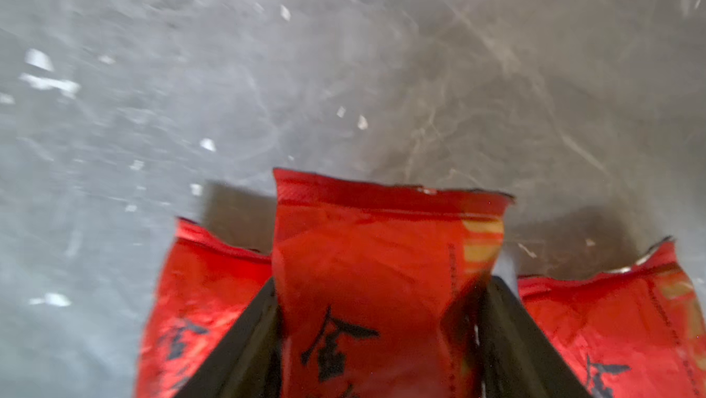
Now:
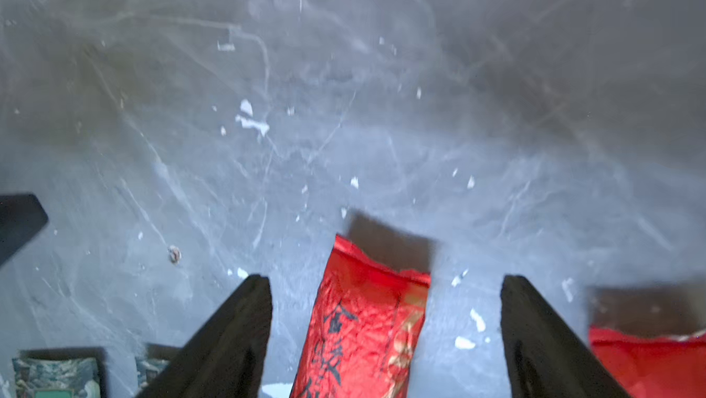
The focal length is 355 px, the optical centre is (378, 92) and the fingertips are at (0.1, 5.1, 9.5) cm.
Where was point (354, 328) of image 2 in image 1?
[206, 346]
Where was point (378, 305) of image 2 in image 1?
[239, 306]
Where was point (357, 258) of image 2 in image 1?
[211, 247]
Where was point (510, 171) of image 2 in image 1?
[411, 100]
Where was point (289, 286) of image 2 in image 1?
[128, 304]
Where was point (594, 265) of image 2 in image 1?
[518, 202]
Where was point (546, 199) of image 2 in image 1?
[457, 129]
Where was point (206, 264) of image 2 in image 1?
out of view
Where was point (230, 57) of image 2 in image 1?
out of view
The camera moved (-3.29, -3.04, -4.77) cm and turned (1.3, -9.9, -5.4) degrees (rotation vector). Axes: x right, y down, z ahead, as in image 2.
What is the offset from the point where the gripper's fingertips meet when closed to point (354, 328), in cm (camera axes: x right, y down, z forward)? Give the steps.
In image 1: (206, 346)
Lens distortion: small
Corrected for the turn = (206, 346) rotated by (-1.3, 9.9, 5.4) degrees = (253, 326)
Parallax in x = 253 - 354 = -101 px
Pixels from centre = 253 - 378 = -125 px
Depth = (focal length * move right - pixels from centre * move ahead) / parallax = (355 * (-3.29) - (-125) * (-4.77)) / (-101) = (-1167.95 - 596.25) / (-101) = -1764.2 / (-101) = 17.5 cm
Right of the camera ~ -1.2 cm
Down from the camera ~ 10.9 cm
Offset = (right, down, depth) - fingertips = (-1.2, 10.9, 17.5) - (0.1, 5.1, 9.5) = (-1.3, 5.8, 8.0) cm
Is that point where the fingertips would close? no
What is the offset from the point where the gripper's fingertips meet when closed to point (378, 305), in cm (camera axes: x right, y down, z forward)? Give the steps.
In image 1: (239, 306)
Lens distortion: small
Corrected for the turn = (239, 306) rotated by (-1.3, 9.9, 5.4) degrees = (286, 294)
Parallax in x = 286 - 378 = -92 px
Pixels from centre = 286 - 378 = -92 px
Depth = (focal length * move right - pixels from centre * move ahead) / parallax = (355 * (-3.29) - (-92) * (-4.77)) / (-92) = (-1167.95 - 438.84) / (-92) = -1606.79 / (-92) = 17.5 cm
Right of the camera ~ -0.1 cm
Down from the camera ~ 9.8 cm
Offset = (right, down, depth) - fingertips = (-0.1, 9.8, 17.5) - (0.1, 5.1, 9.5) = (-0.2, 4.7, 8.0) cm
Is that point where the fingertips would close? no
